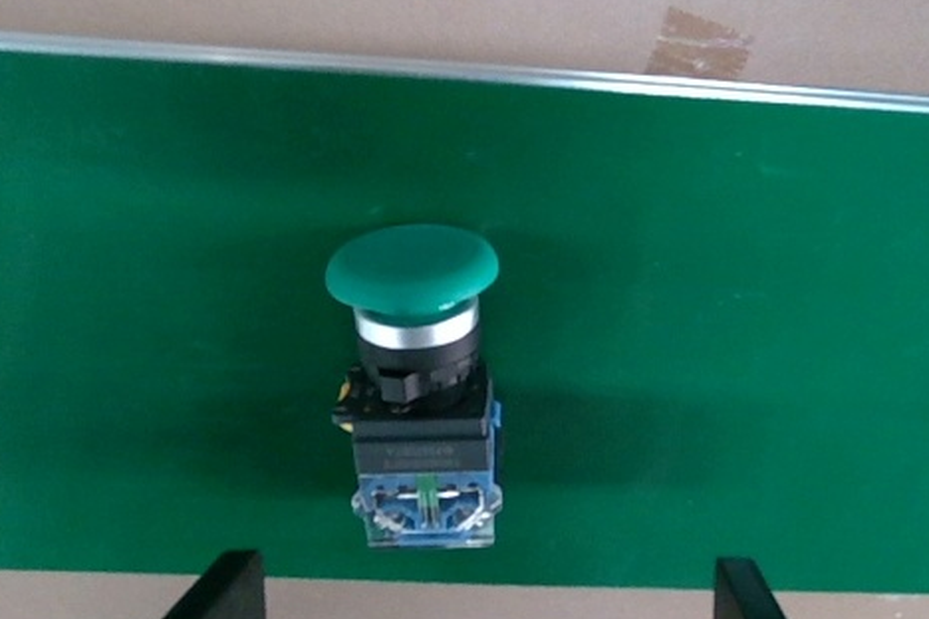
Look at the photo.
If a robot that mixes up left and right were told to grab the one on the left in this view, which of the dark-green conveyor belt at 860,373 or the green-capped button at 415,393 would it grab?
the dark-green conveyor belt
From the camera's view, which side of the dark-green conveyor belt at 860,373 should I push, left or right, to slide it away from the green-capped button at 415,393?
left
